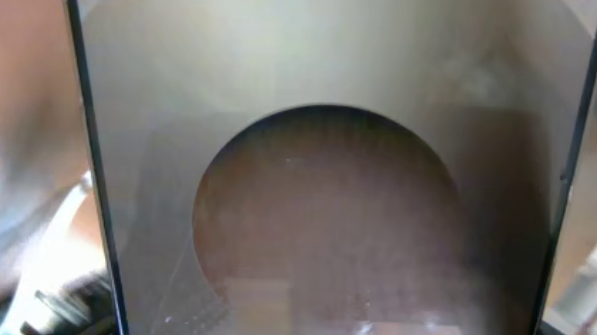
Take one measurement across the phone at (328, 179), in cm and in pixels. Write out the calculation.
Real span ≈ 8.0 cm
Endpoints: (95, 179), (569, 179)
Apparent span = 569 - 95 = 474 px
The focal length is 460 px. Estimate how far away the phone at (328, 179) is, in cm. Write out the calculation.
Depth = focal length · real span / apparent span = 460 · 8.0 / 474 = 7.8 cm
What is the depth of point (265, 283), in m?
0.086
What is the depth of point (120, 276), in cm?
8.6
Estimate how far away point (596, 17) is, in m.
0.068
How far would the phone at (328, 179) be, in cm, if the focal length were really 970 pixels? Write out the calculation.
Depth = focal length · real span / apparent span = 970 · 8.0 / 474 = 16.4 cm
